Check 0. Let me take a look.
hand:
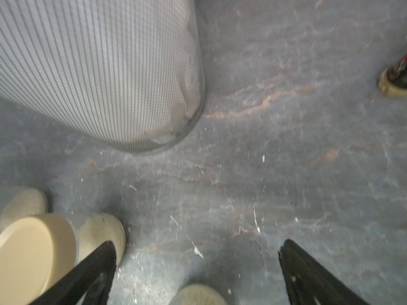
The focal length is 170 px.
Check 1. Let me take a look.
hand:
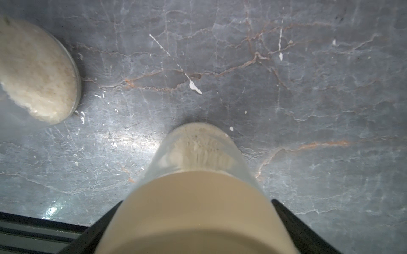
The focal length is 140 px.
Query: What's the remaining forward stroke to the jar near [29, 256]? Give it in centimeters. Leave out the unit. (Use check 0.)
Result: 3.6
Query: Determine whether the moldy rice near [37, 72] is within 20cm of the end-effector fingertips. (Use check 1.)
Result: yep
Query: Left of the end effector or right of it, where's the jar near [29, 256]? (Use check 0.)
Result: left
